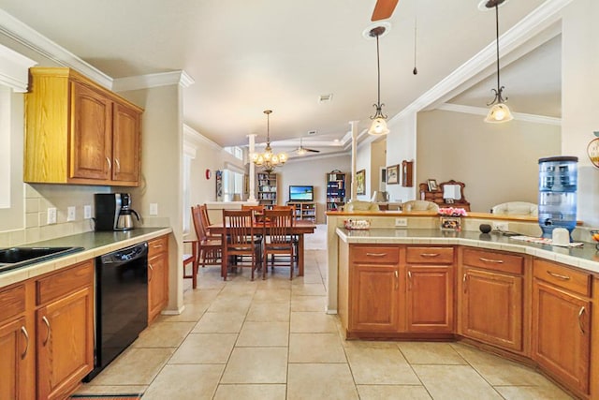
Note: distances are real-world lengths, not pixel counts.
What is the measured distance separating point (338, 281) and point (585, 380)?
1.82 m

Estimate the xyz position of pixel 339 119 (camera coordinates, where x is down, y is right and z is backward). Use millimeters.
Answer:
(-1639, 810, -5707)

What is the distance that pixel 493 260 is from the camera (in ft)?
7.04

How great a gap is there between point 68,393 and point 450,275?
2.80 meters

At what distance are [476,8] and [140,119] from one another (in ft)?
11.0

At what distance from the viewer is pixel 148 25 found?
82.6 inches

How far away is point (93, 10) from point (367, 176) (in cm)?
757

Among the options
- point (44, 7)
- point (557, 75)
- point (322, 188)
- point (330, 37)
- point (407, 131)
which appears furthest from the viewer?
point (322, 188)

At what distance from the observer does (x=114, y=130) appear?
2535 mm

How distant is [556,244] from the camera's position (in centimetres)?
197

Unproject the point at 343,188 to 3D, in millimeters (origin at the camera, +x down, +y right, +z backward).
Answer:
(-446, 1727, -11125)

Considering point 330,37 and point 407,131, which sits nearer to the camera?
point 330,37

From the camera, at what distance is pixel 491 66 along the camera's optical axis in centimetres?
338

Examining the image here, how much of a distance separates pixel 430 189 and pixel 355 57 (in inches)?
127

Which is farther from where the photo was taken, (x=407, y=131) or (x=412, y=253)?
(x=407, y=131)

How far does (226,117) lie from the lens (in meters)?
4.74

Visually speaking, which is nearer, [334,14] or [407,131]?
[334,14]

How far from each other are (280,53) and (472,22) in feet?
5.95

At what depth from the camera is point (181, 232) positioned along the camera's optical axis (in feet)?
9.88

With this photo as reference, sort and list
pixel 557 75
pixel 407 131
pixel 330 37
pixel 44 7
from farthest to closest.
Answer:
pixel 407 131 → pixel 557 75 → pixel 330 37 → pixel 44 7

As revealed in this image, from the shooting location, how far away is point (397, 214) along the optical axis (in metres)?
2.95

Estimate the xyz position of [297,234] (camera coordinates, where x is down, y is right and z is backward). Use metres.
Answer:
(0.52, -0.04, -4.22)

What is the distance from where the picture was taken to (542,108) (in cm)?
508
